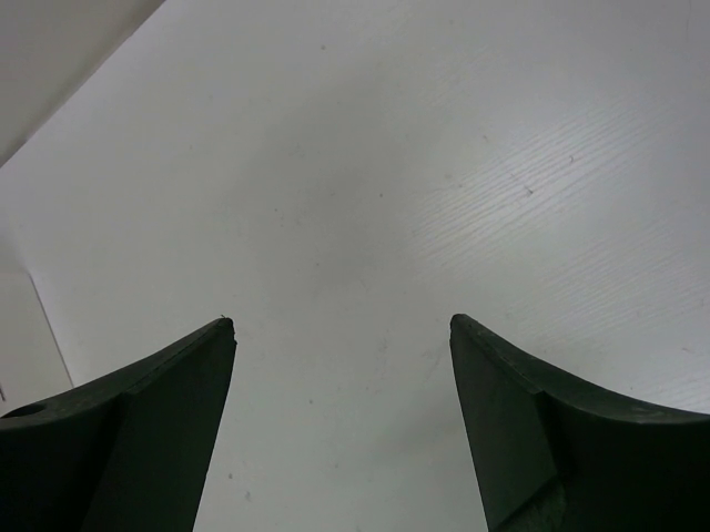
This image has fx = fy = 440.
What is the distance between the spot at x=85, y=234 and the table located at x=366, y=166, measured point to point, in cm? Tell me briefly.
The distance is about 36.2 cm.

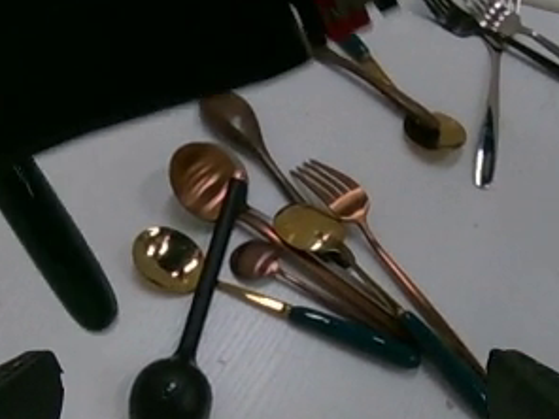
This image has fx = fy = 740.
What is the distance between the spot at x=146, y=323 and the spot at x=423, y=404, measured point to point, in cm? Tell me briefly.
The distance is about 17.0 cm.

